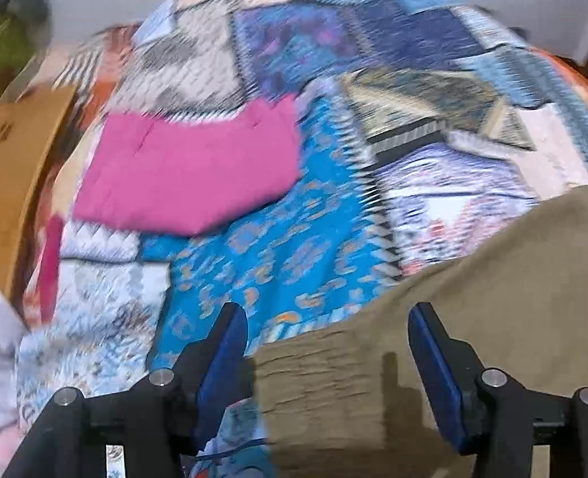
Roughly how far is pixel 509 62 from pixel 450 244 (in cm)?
40.9

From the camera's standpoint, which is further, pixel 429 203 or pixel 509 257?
pixel 429 203

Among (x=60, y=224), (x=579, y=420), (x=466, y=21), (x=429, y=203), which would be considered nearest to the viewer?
(x=579, y=420)

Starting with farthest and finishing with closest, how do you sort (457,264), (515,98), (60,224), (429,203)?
(515,98) > (60,224) > (429,203) > (457,264)

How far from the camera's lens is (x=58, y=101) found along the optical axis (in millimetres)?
502

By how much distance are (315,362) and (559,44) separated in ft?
8.237

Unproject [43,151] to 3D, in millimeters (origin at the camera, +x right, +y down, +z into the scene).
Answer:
(-397, -128, 427)

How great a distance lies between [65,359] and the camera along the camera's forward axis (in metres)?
0.223

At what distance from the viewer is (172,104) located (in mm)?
432

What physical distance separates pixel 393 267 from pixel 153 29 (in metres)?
0.594

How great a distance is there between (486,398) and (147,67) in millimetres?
563

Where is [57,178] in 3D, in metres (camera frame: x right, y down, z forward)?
(-0.298, -0.070, 0.356)

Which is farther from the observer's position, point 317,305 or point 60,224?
point 60,224

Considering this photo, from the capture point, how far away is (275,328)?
21.0 cm

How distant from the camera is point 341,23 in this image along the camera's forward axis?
0.511 meters

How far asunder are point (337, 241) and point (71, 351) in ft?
0.759

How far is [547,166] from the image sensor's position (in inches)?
13.06

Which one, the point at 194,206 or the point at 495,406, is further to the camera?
the point at 194,206

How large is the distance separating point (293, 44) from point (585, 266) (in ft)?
1.628

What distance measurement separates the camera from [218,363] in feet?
0.292

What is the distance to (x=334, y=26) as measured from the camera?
0.503 m

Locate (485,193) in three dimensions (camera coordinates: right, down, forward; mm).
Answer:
(158, -37, 255)

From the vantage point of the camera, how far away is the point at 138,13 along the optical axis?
3.661 feet
